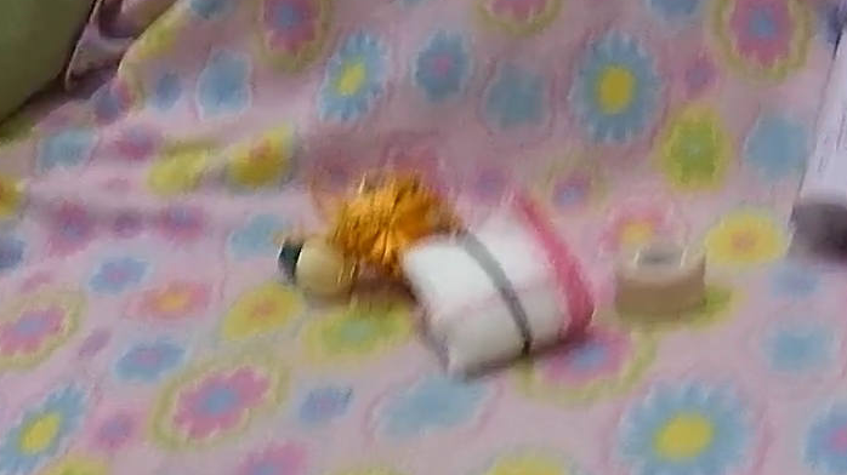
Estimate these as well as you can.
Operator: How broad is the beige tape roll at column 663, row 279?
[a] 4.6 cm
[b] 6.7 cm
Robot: [a] 4.6 cm
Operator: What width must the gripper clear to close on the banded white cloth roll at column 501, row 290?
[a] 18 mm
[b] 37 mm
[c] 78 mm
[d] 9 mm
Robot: [c] 78 mm
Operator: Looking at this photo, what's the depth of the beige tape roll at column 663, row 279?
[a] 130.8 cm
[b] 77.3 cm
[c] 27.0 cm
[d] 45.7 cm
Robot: [d] 45.7 cm
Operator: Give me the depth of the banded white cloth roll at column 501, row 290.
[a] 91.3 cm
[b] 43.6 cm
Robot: [b] 43.6 cm
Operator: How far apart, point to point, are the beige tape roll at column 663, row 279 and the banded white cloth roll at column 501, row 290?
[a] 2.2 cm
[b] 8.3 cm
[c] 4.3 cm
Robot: [b] 8.3 cm
